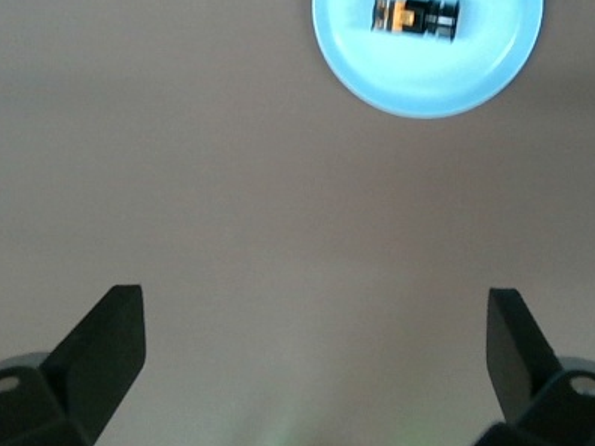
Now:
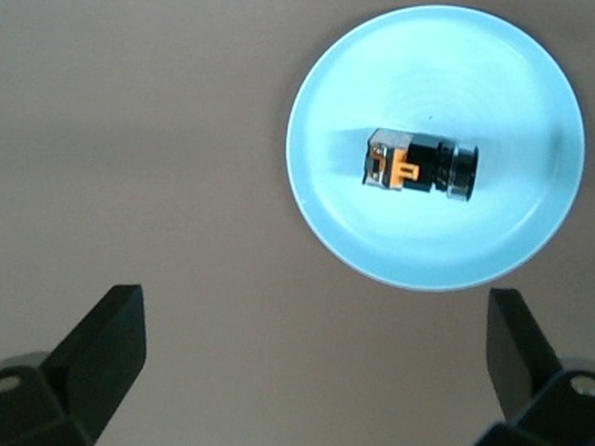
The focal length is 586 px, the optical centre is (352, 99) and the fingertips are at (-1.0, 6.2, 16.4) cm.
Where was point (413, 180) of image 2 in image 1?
[410, 26]
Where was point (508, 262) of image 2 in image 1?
[486, 92]
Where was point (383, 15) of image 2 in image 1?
out of view
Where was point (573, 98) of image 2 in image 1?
out of view
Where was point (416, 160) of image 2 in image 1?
[412, 7]
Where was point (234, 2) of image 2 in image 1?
out of view
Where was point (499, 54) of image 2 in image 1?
out of view
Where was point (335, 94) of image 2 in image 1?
out of view
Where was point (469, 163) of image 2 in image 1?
[452, 11]
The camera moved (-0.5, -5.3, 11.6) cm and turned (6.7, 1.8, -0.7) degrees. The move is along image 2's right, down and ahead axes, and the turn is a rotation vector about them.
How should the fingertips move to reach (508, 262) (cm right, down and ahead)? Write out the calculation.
Same point in image 1: (486, 92)
Lens distortion: small
Corrected for the turn = (486, 92) rotated by (-6.7, -1.8, 0.7) degrees = (467, 162)
Disparity in y = 162 - 262 = -100 px
Pixels from centre = 162 - 99 = 63 px
Depth = (focal length · move down - pixels from centre · move ahead) / disparity = (586 · (-5.3) - 63 · 11.6) / (-100) = (-3105.8 - 730.8) / (-100) = -3836.6 / (-100) = 38.4 cm
Right of the camera = (x - centre x) · depth / focal length = (508 - 352) · 38.4 / 586 = 10.2 cm
Down from the camera = (y - centre y) · depth / focal length = (262 - 99) · 38.4 / 586 = 10.7 cm
From the fingertips = (right, down, depth) - fingertips = (10.2, 10.7, 38.4) - (-1.0, 6.2, 16.4) = (11.2, 4.5, 22.0) cm
Between the fingers? no
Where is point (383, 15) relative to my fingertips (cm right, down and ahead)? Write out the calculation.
Same point in image 1: out of view, so can't triangulate
Estimated depth ≈ 35.1 cm
Right of the camera = (x - centre x) · depth / focal length = (383 - 352) · 35.1 / 586 = 1.9 cm
Down from the camera = (y - centre y) · depth / focal length = (15 - 99) · 35.1 / 586 = -5.0 cm
From the fingertips = (right, down, depth) - fingertips = (1.9, -5.0, 35.1) - (-1.0, 6.2, 16.4) = (2.9, -11.2, 18.7) cm
Between the fingers? no
